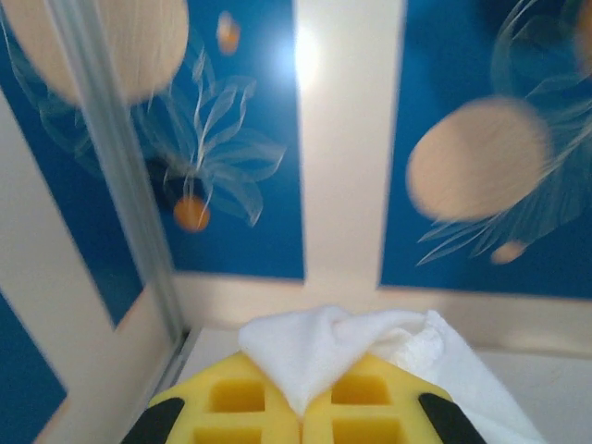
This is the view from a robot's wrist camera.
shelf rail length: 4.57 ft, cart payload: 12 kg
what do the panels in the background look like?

blue with a floral pattern and pale borders

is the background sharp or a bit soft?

it's a bit soft and blurry, with a bright glare spot near the top.

Find the distance between the spot at 336,277 and the camera. Reply in plain English.

In this image, the depth of the spot at 336,277 is roughly 623 mm.

please estimate depth for the spot at 337,173
Reply in plain English.

From where the picture was taken, the spot at 337,173 is about 521 mm away.

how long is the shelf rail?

4.57 ft

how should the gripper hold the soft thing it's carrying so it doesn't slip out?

pinch it firmly between the fingers

